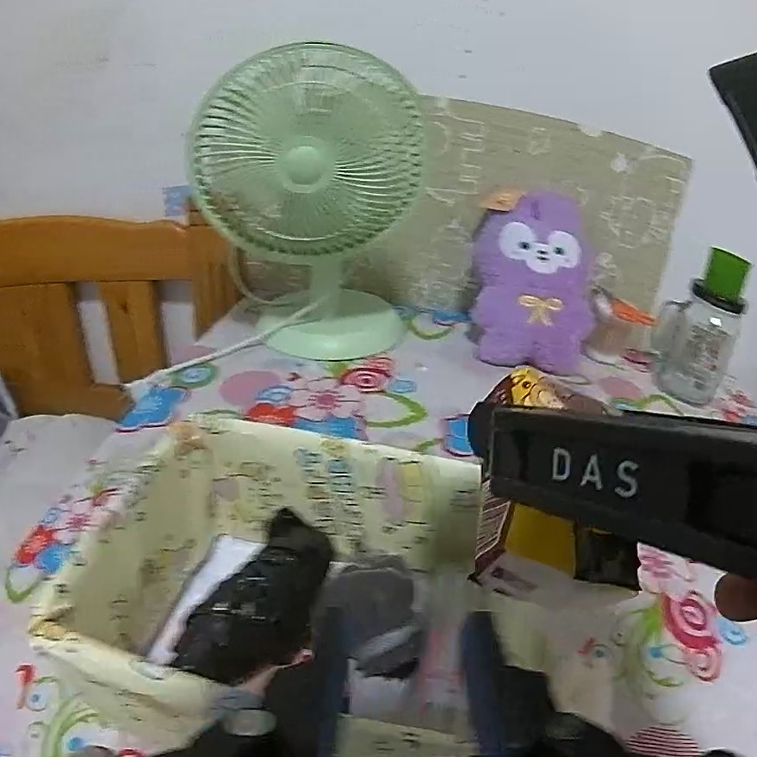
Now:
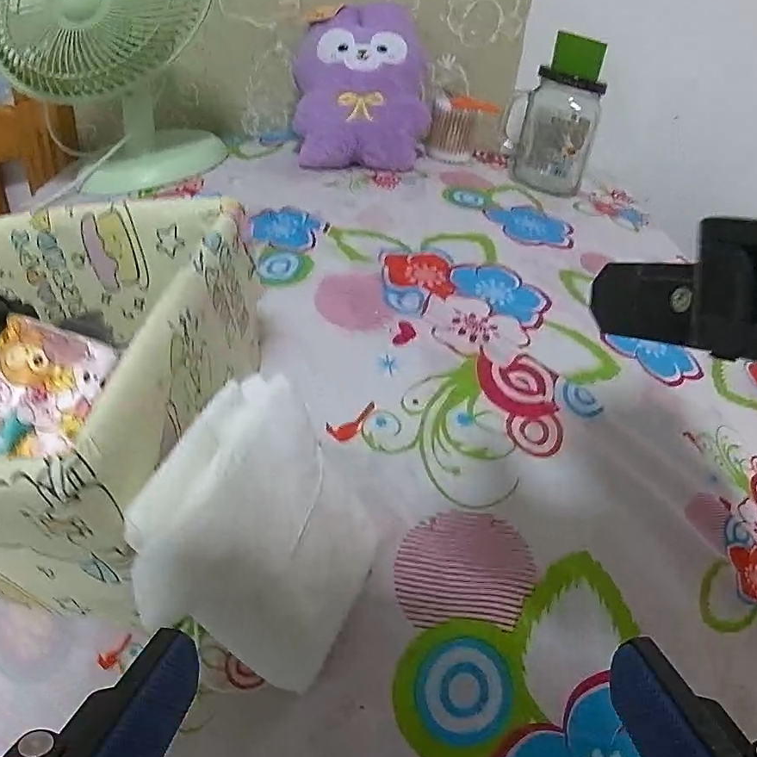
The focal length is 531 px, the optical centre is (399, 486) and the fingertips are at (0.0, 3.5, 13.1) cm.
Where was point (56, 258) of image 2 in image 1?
[343, 484]
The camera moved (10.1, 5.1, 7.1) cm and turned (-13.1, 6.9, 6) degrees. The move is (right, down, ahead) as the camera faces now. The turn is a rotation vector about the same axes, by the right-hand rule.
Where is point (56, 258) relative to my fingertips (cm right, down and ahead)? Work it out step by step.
Same point in image 1: (343, 484)
Lens distortion: too large to triangulate
Estimated depth ≈ 20.1 cm
Right of the camera ≈ -16.7 cm
Down from the camera ≈ -11.1 cm
From the fingertips = (right, down, depth) - fingertips = (-16.7, -11.1, 20.1) - (0.0, 3.5, 13.1) = (-16.7, -14.6, 7.0) cm
If I closed now, would that point be between the fingertips? no
